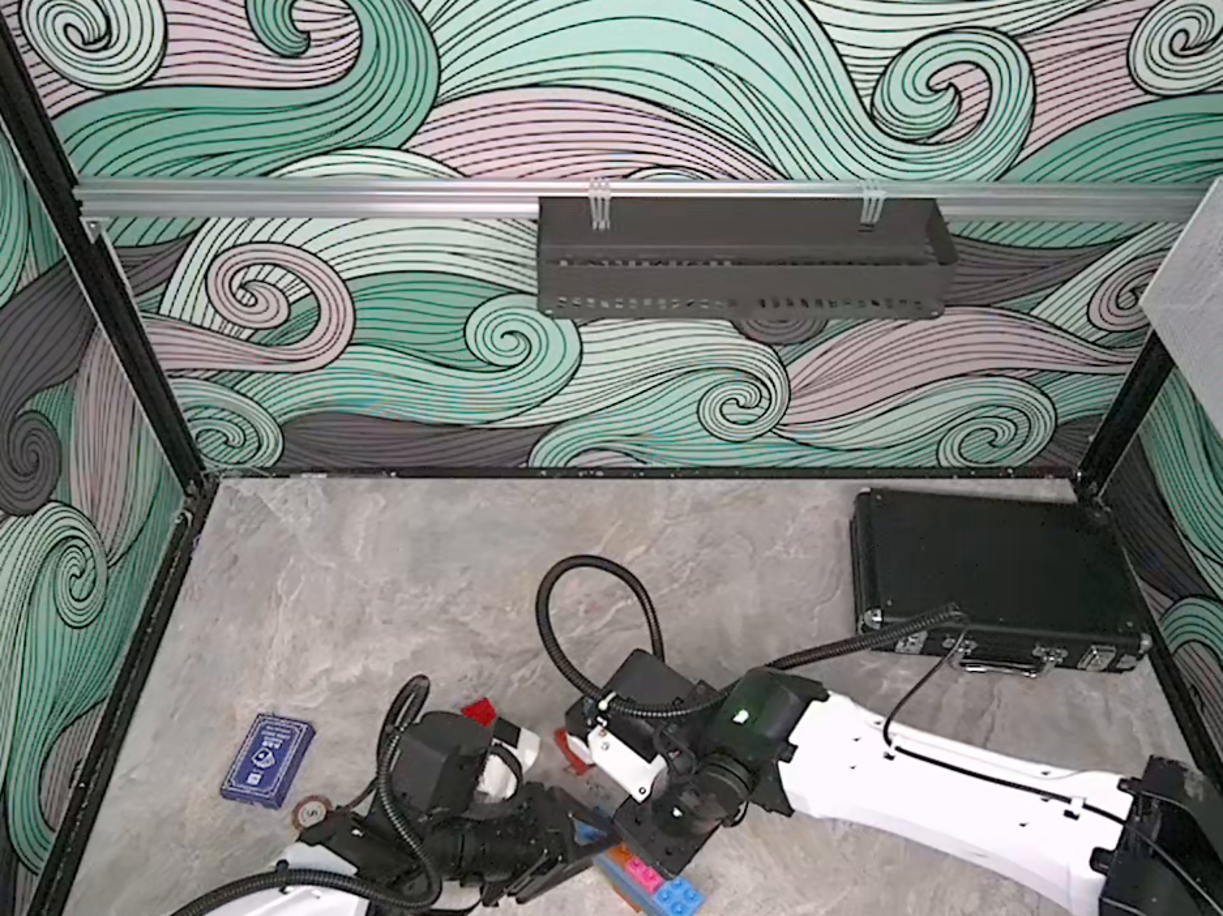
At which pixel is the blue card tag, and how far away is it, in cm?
(264, 769), 94.5 cm
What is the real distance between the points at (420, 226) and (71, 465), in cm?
45.4
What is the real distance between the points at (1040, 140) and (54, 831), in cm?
121.5
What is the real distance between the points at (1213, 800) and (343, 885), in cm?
48.7
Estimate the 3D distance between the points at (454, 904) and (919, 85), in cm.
84.5
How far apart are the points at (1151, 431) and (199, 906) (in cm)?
115.4
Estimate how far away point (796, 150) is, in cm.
95.3
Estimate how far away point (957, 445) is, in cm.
125.5
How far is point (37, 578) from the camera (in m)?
0.955
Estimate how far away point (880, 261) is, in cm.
97.0
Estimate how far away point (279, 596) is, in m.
1.113
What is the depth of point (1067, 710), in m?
1.015
